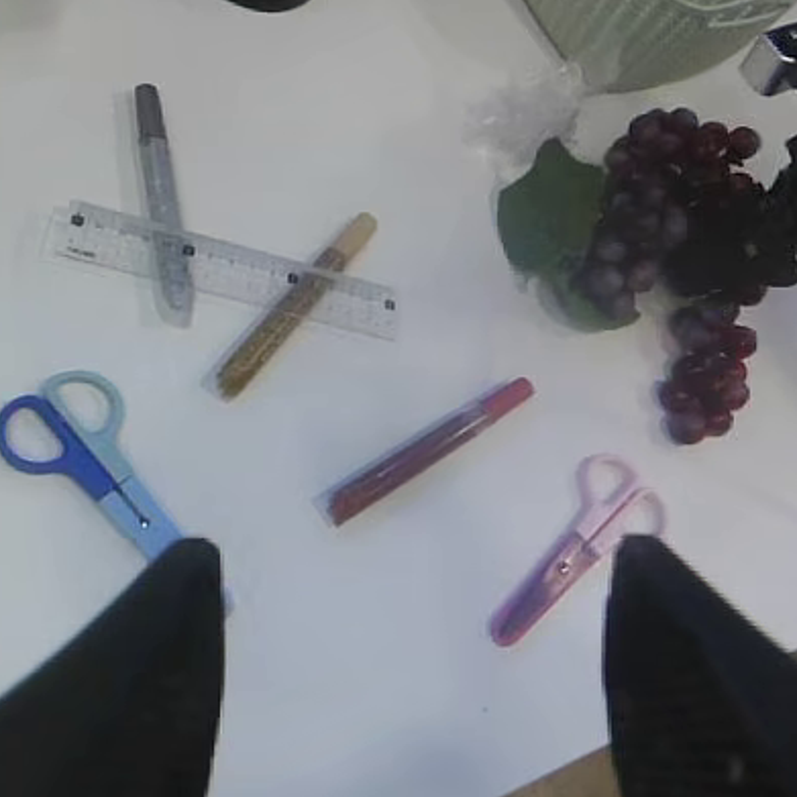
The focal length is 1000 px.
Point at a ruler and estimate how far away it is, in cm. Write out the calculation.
Position in the image: (86, 233)
Edge pixels: (50, 226), (398, 310)
Size in pixels = sqrt((398 - 50)^2 + (310 - 226)^2) = 358 px
Real size: about 16.7 cm
Distance from the camera = focal length * real size / size in pixels = 1000 * 16.7 / 358 = 46.6 cm
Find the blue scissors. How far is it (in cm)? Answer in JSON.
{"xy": [92, 457], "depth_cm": 41.2}
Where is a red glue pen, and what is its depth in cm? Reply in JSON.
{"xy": [382, 477], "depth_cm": 45.2}
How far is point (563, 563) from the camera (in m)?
0.476
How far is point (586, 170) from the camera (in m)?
0.562
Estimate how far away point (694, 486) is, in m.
0.531
